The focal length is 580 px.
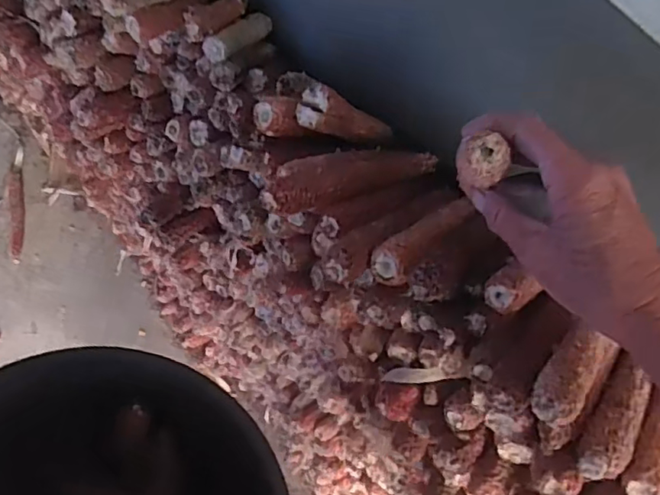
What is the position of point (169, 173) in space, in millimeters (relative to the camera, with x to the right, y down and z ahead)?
(-203, -93, 730)

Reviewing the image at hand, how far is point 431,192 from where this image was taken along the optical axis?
49.8cm

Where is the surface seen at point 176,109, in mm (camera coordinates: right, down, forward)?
(-182, -163, 683)

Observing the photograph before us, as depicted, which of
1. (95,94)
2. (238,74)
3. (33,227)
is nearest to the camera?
(238,74)

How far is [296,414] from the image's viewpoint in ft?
3.14

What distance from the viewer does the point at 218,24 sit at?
23.85 inches

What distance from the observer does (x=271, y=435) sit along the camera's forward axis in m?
1.17

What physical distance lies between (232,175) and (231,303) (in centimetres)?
33.6

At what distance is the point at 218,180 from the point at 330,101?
24.4 centimetres

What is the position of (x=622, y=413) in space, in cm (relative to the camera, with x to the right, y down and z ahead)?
(19.5, 11.1, 38.5)

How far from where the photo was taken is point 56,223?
131.8cm

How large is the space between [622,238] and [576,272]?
0.03m

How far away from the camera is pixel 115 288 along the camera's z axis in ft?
4.34

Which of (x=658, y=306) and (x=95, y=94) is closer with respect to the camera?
(x=658, y=306)

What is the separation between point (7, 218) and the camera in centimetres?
133.0

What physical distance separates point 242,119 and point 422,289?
0.23m

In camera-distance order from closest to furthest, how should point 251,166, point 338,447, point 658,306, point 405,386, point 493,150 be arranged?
1. point 658,306
2. point 493,150
3. point 405,386
4. point 251,166
5. point 338,447

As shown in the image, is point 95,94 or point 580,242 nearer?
point 580,242

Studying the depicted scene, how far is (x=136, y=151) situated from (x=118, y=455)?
42.1 centimetres

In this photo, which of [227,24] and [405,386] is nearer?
[405,386]

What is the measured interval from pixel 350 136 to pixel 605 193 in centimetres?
26.1

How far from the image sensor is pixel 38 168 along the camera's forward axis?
135.2 centimetres

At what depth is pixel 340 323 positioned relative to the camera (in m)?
0.52
